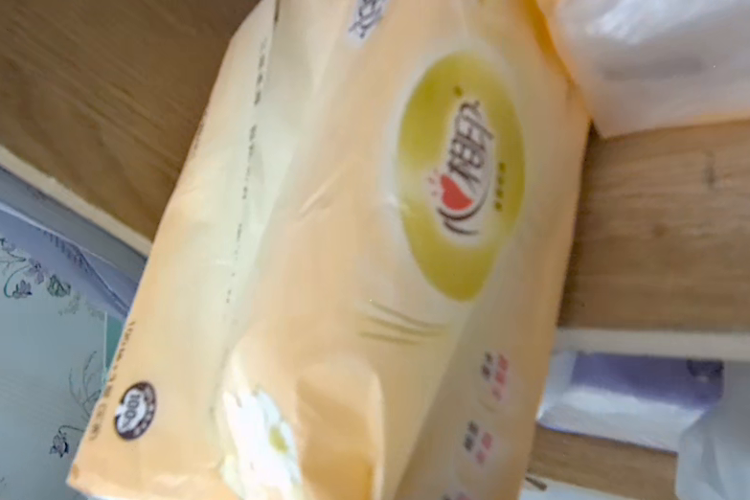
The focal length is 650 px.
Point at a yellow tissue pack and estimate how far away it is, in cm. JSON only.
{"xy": [324, 386], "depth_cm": 9.0}
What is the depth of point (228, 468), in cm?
9.7
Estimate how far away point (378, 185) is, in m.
0.099
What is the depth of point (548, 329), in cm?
11.6
